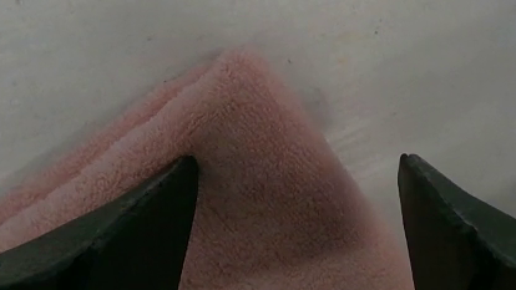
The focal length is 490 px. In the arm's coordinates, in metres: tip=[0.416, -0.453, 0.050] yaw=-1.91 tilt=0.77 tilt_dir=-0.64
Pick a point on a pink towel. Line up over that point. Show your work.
Pink towel: at (297, 283)
Going straight down, the gripper lands at: (291, 153)
Error right in the image ≈ 0.002 m
Error up in the image ≈ -0.047 m
Image right, in the arm's axes = (cos(yaw), sin(yaw)) = (cos(-1.91), sin(-1.91)) = (-0.333, -0.943)
Image up, in the arm's axes = (-sin(yaw), cos(yaw)) = (0.943, -0.333)
Move = error right × image right + error up × image up = 0.002 × (-0.333, -0.943) + (-0.047) × (0.943, -0.333) = (-0.045, 0.014) m
Goal = tip + move = (0.416, -0.453) + (-0.045, 0.014) = (0.371, -0.439) m
Length of the move = √((-0.045)² + 0.014²) = 0.047 m
Lined up before the move (within 0.02 m)? 0.047 ≥ 0.02, so no
